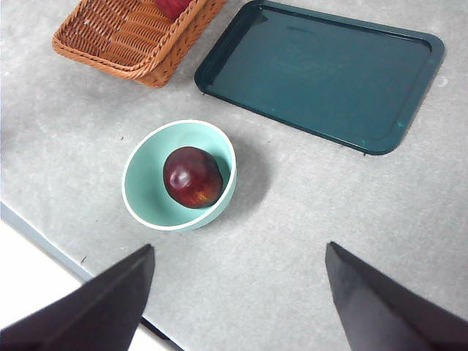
**Compared to the tray at (x=325, y=73), is the bowl at (x=140, y=183) more to the left or to the right in this photo?**
left

**Is the tray at (x=325, y=73) to the left or right of the plum in the image?**
right

**I need to know whether the plum is narrow enough for fingers that open to 4 inches. Is it? True or false?**
true

**Quick one: in the image, is the bowl at (x=140, y=183) down or up from the tray at (x=325, y=73)?**
down

**Starting from the plum, which way in the image do you go to reach the tray at (x=325, y=73): up or down?**
up

